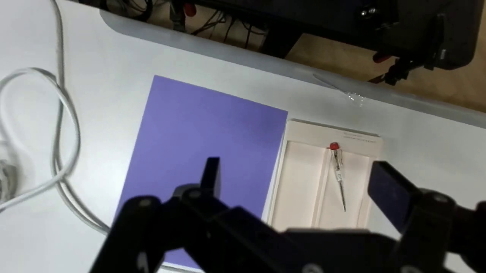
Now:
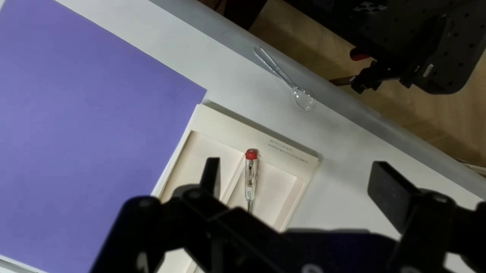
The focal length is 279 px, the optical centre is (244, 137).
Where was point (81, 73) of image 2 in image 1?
[205, 122]
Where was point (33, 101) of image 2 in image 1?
[179, 149]
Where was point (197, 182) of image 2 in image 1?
[298, 178]
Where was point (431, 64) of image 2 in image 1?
[443, 49]
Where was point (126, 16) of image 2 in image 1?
[225, 78]
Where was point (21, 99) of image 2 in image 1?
[172, 149]
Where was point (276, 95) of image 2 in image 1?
[336, 102]
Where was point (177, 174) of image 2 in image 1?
[283, 176]
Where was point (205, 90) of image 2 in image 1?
[286, 111]
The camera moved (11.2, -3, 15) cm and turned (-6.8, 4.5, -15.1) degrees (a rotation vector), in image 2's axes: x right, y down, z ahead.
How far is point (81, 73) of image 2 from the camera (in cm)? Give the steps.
Match in image 1: (205, 122)
Lens distortion: small
Without the rotation = (205, 122) rotated by (6.8, -4.5, 15.1) degrees = (192, 75)
Shift in x = 192 - 81 = 111 px
Pixels from centre = 192 - 244 = -52 px
Depth = (focal length * move right - pixels from centre * move ahead) / shift = (279 * 11.2 - (-52) * 15) / 111 = (3124.8 - (-780)) / 111 = 3904.8 / 111 = 35.2 cm
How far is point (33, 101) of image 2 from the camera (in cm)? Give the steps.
Match in image 1: (179, 149)
Lens distortion: small
Without the rotation = (179, 149) rotated by (6.8, -4.5, 15.1) degrees = (159, 95)
Shift in x = 159 - 33 = 126 px
Pixels from centre = 159 - 244 = -85 px
Depth = (focal length * move right - pixels from centre * move ahead) / shift = (279 * 11.2 - (-85) * 15) / 126 = (3124.8 - (-1275)) / 126 = 4399.8 / 126 = 34.9 cm
